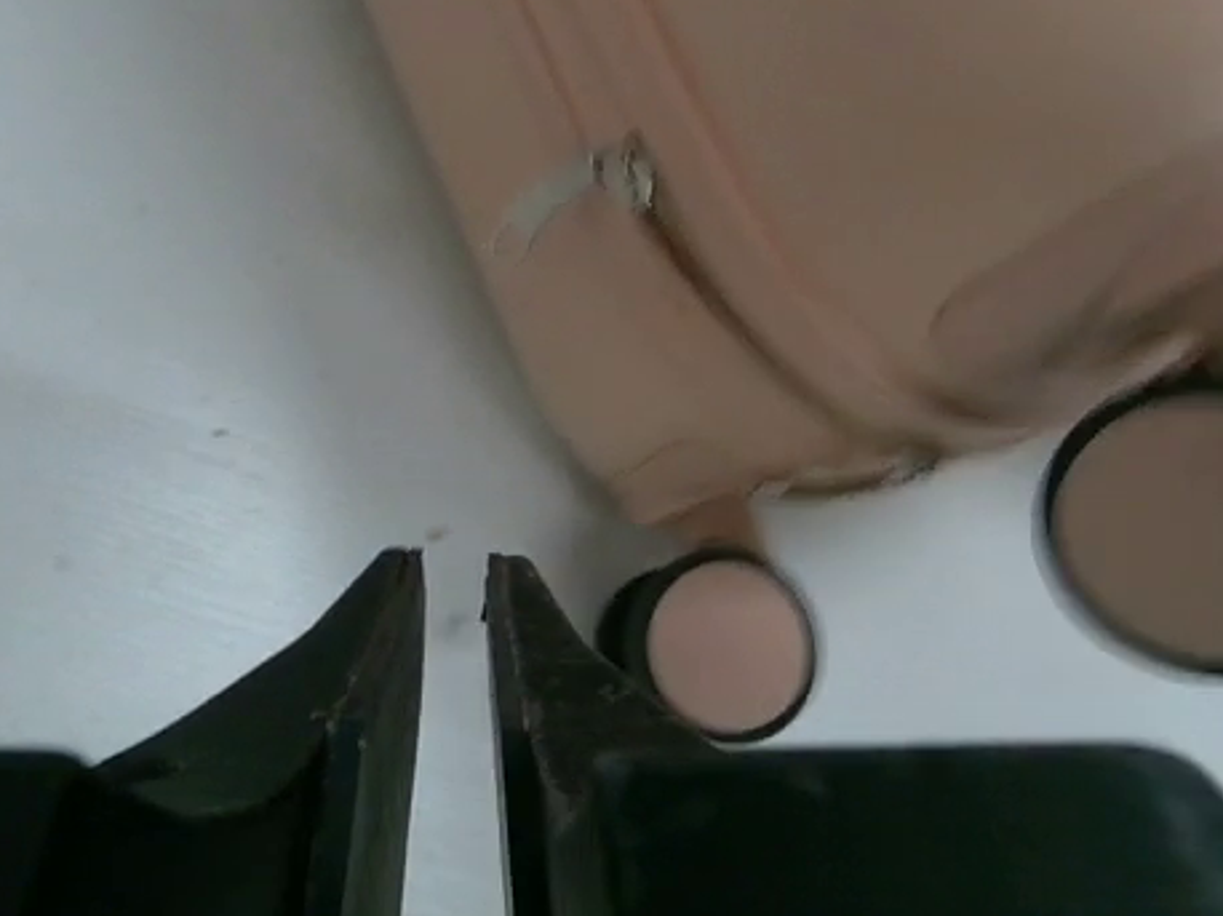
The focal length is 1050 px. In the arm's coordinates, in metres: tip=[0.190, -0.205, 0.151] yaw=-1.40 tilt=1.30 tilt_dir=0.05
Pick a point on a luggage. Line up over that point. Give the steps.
Luggage: at (743, 225)
Going straight down, the gripper lands at: (239, 708)
Gap right in the picture ≈ 0.083 m
Gap up in the picture ≈ 0.097 m
Picture right, in the arm's axes = (cos(yaw), sin(yaw)) = (cos(-1.40), sin(-1.40)) = (0.170, -0.985)
Picture up, in the arm's axes = (-sin(yaw), cos(yaw)) = (0.985, 0.170)
Move = gap right · picture right + gap up · picture up = 0.083 · (0.170, -0.985) + 0.097 · (0.985, 0.170) = (0.110, -0.065) m
New position = tip + move = (0.190, -0.205) + (0.110, -0.065) = (0.300, -0.270) m
Distance to move = √(0.110² + (-0.065)²) = 0.128 m
Already lined up (within 0.02 m)? 0.128 ≥ 0.02, so no
